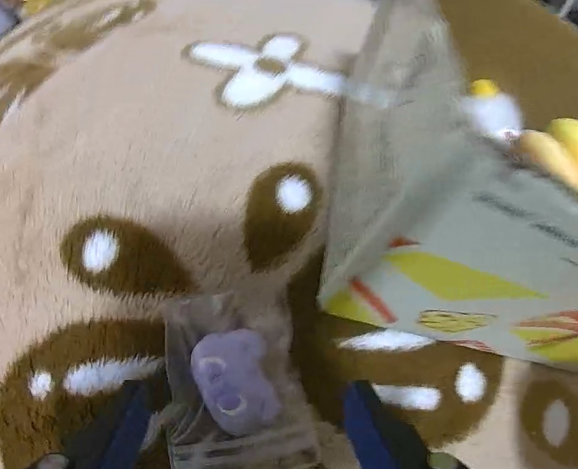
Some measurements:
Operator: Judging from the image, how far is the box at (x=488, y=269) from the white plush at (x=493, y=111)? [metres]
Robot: 0.13
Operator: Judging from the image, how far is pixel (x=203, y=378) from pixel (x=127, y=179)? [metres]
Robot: 0.10
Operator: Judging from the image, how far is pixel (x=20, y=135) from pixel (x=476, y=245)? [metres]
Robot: 0.23
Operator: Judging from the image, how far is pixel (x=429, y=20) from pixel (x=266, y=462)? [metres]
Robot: 0.16
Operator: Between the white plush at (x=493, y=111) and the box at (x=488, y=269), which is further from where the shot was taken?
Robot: white plush
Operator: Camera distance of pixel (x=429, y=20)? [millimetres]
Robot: 86
